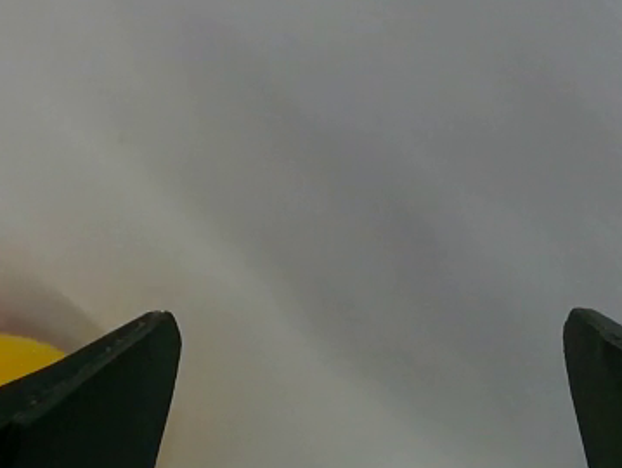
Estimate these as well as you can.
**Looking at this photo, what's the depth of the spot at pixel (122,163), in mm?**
285 millimeters

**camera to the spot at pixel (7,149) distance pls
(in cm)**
30.7 centimeters

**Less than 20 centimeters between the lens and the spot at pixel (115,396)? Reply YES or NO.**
YES

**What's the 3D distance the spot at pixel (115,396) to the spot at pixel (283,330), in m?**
0.163 meters

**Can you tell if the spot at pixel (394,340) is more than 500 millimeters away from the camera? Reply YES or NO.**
NO

